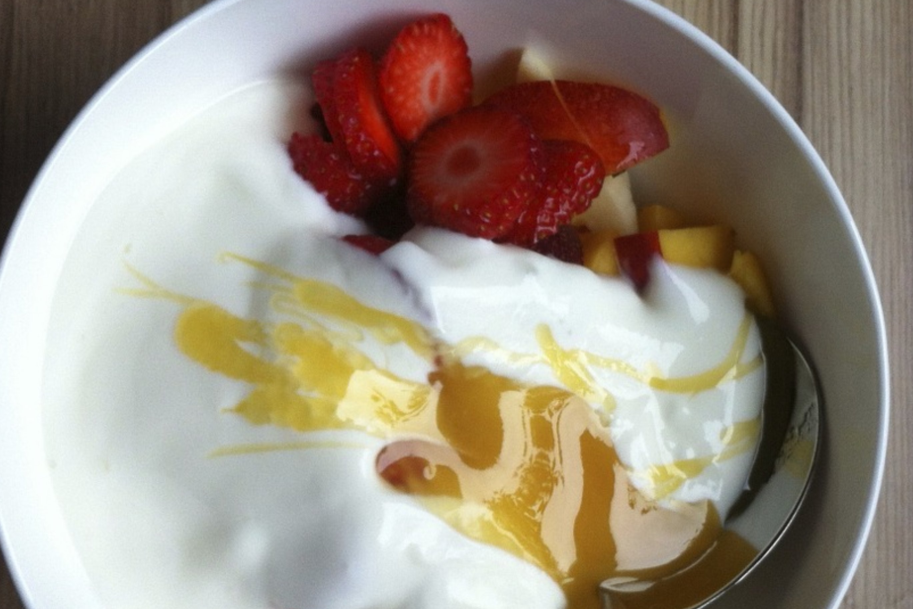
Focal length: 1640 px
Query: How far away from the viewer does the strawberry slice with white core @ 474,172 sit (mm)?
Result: 300 mm
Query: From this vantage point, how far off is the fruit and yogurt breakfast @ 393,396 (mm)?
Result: 295 mm
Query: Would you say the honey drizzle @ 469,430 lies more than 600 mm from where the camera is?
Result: No
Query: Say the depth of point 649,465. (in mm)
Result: 306 mm
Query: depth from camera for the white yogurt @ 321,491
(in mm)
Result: 291 mm
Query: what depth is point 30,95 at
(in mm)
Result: 315 mm
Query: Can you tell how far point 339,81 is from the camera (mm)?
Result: 297 mm
